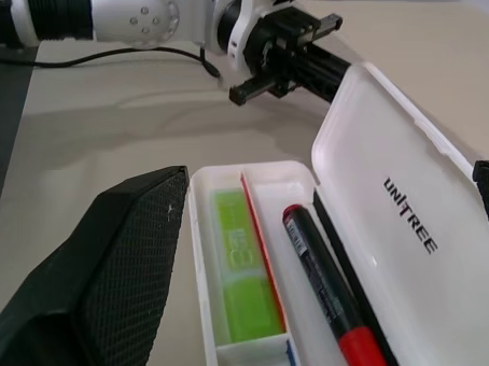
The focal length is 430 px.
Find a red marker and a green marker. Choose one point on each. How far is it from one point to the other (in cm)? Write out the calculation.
Red marker: pixel (354, 338), depth ≈ 21.6 cm
Green marker: pixel (247, 293), depth ≈ 23.2 cm
Difference across the image ≈ 6.0 cm
Depth difference = 23.2 − 21.6 = 1.6 cm
Total distance = √(difference across the image² + depth difference²) = √(6.0² + 1.6²) = 6.2 cm
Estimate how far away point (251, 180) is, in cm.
31.6
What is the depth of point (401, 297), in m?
0.230
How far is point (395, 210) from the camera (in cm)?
24.7
